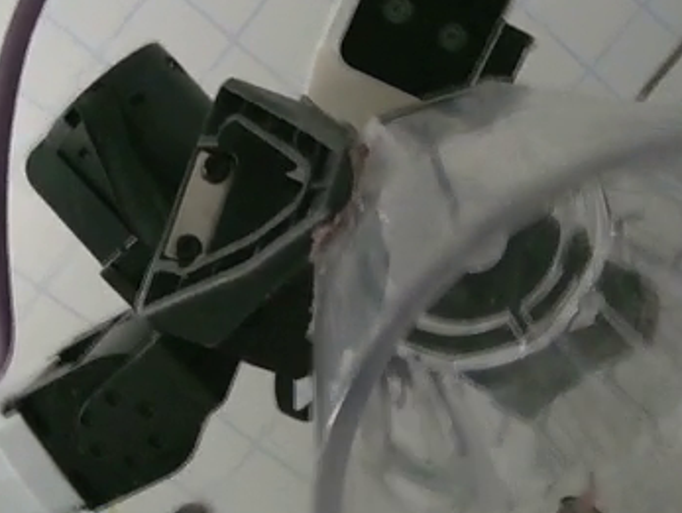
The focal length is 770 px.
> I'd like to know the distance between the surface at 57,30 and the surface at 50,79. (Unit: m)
Approx. 0.040 m
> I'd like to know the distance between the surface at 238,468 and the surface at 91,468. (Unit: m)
Approx. 0.437 m
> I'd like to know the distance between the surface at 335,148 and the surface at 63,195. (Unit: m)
Approx. 0.138 m
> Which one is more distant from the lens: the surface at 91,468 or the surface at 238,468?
The surface at 238,468
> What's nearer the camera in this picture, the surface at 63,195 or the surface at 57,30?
The surface at 63,195
